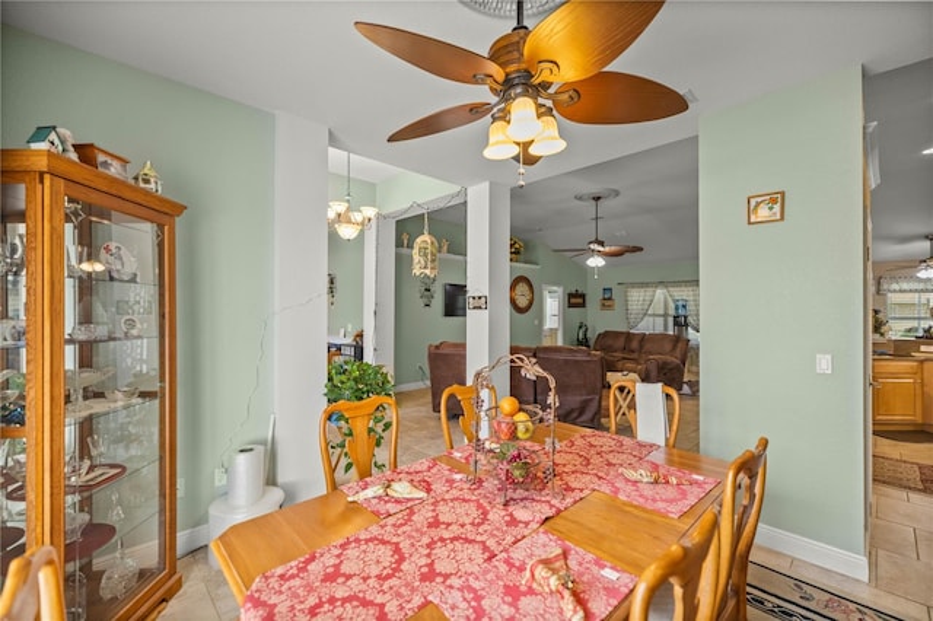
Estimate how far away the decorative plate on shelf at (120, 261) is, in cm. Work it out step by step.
Edge pixels: (118, 242), (118, 280)
Real size ≈ 17.4 cm
Size in the image = 280 − 242 = 38 px
Focal length ≈ 410 px
Depth = focal length × real size ÷ size in the image = 410 × 17.4 ÷ 38 = 187.7 cm
